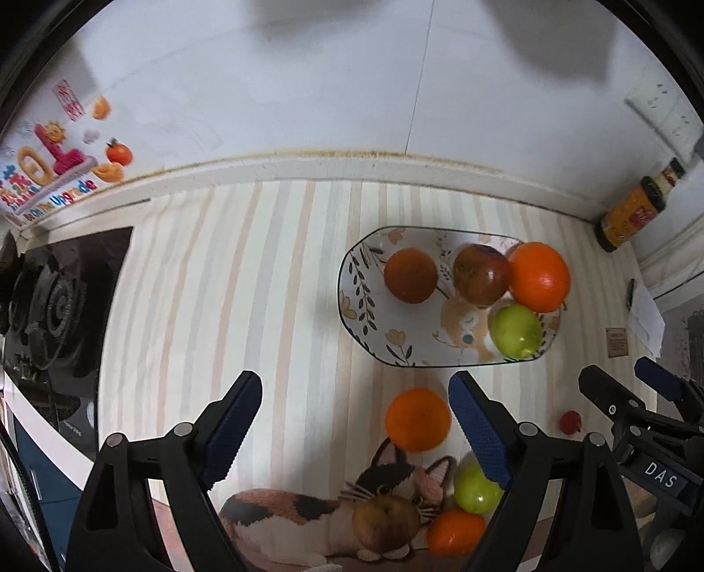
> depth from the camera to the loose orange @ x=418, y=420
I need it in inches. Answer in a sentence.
Its depth is about 8.5 in.
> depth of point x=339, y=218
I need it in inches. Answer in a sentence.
Its depth is about 13.4 in.
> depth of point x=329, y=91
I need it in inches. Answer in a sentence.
Its depth is about 9.2 in.
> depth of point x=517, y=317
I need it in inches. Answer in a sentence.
Its depth is about 9.4 in.
